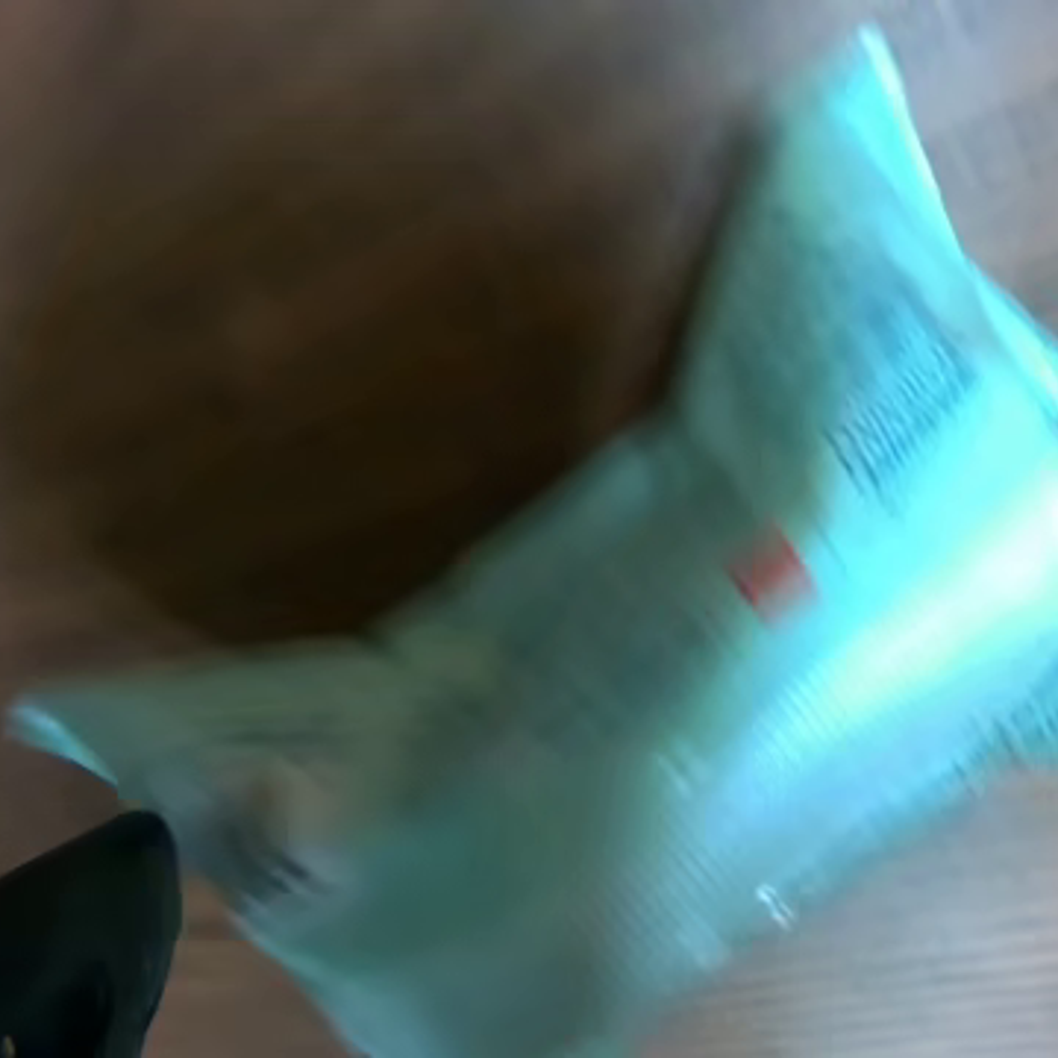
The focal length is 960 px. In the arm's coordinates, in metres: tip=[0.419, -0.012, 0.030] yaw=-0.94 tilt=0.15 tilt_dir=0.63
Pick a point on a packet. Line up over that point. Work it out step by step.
Packet: pixel (897, 583)
Going straight down, the gripper lands at: (655, 870)
Offset right in the picture ≈ 0.023 m
Offset up in the picture ≈ 0.028 m
Picture right, in the arm's axes = (cos(yaw), sin(yaw)) = (cos(-0.94), sin(-0.94)) = (0.590, -0.808)
Picture up, in the arm's axes = (-sin(yaw), cos(yaw)) = (0.808, 0.590)
Move = offset right × picture right + offset up × picture up = 0.023 × (0.590, -0.808) + 0.028 × (0.808, 0.590) = (0.036, -0.002) m
New position = tip + move = (0.419, -0.012) + (0.036, -0.002) = (0.455, -0.014) m
Distance to move = √(0.036² + (-0.002)²) = 0.036 m
Lined up to begin with (within 0.02 m)? 0.036 ≥ 0.02, so no
